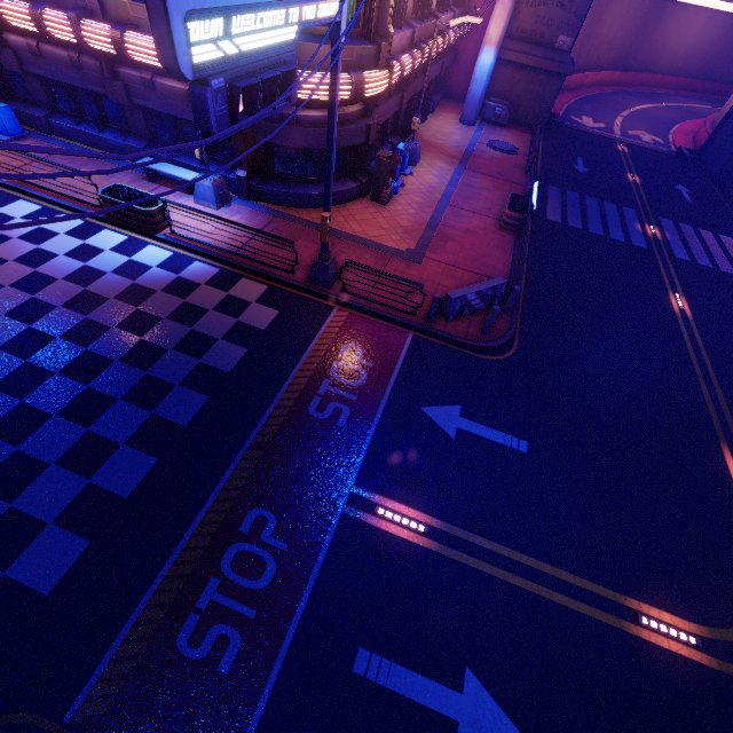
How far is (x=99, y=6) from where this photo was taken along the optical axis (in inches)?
475

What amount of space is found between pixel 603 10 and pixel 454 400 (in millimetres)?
48698

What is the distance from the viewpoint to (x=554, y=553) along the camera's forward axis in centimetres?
796

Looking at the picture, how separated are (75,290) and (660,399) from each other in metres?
18.2

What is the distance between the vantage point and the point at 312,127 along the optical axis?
1334 centimetres

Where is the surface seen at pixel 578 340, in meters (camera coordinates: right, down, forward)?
(7.37, -0.89, 12.72)

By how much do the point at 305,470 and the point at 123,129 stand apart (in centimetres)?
1716

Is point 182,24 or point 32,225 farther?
point 182,24

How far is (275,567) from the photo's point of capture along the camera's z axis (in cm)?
706

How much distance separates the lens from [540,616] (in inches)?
281

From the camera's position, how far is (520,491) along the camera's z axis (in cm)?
877

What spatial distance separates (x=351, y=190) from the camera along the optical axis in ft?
52.5

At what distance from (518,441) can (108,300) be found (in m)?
12.4

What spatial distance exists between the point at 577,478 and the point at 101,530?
35.0ft

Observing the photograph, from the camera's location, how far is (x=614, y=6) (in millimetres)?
36969

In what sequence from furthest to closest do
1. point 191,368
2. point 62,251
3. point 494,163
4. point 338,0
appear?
point 494,163 > point 62,251 > point 191,368 > point 338,0

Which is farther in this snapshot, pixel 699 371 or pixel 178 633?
pixel 699 371

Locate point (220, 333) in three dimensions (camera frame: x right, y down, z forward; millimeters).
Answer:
(-4240, -948, 10641)

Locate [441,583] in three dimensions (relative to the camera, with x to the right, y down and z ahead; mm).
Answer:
(1490, 4310, 7277)

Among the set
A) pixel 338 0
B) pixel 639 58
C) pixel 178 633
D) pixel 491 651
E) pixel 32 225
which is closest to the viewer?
pixel 32 225

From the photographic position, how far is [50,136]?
53.7ft

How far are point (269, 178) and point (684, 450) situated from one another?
17057mm

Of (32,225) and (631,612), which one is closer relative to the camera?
(32,225)
